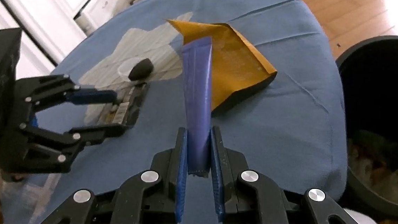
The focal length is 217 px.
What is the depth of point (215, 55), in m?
0.20
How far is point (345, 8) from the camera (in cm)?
96.3
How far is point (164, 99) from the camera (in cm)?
22.5
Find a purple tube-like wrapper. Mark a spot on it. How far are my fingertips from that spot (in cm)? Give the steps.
Where the fingertips would meet: at (197, 144), depth: about 12.9 cm
Purple tube-like wrapper: at (198, 95), depth: about 11.6 cm
Forward = object depth - fingertip depth = 11.6 - 12.9 = -1.3 cm
Right of the fingertips: about 0.1 cm
Down from the fingertips: about -3.1 cm
Total distance = sqrt(forward^2 + right^2 + down^2) = sqrt((-1.3)^2 + 0.1^2 + (-3.1)^2) = 3.4 cm
